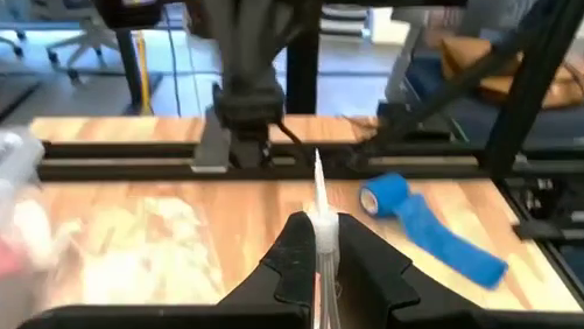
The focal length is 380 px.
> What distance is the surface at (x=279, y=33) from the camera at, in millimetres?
167 mm
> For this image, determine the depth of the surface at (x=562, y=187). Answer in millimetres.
586 mm
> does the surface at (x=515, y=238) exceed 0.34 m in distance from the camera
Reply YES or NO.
YES
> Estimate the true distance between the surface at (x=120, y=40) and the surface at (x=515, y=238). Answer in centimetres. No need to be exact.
212 cm
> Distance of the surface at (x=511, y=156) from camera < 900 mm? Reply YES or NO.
YES
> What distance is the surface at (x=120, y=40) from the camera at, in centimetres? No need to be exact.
203 cm
